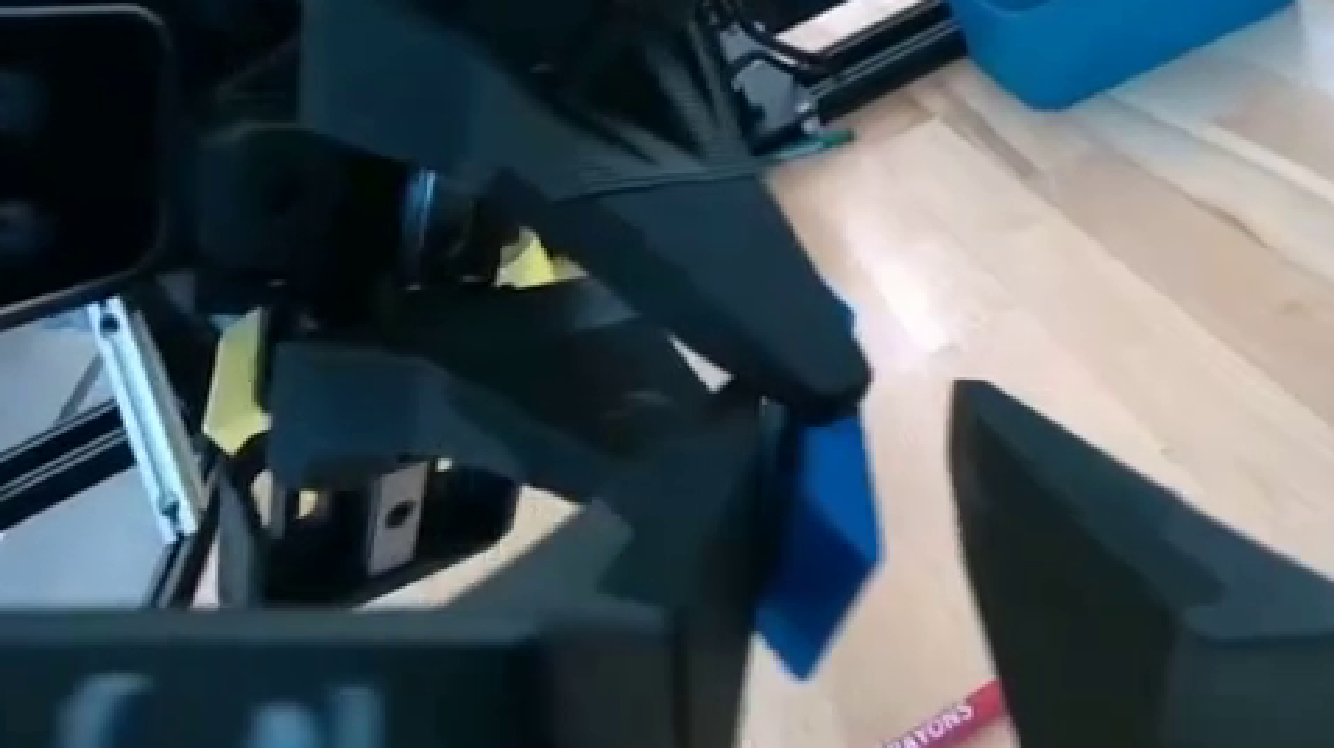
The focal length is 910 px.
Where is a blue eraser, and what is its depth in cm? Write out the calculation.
Position in the image: (827, 562)
Edges: (782, 536), (877, 559)
Span in pixels = √((877 - 782)² + (559 - 536)²) = 98 px
Real span ≈ 1.1 cm
Distance from the camera = focal length · real span / span in pixels = 910 · 1.1 / 98 = 10.2 cm
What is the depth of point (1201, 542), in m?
0.06
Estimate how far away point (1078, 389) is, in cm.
35.0
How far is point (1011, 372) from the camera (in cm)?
37.1
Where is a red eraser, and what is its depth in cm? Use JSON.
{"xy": [964, 715], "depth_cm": 26.7}
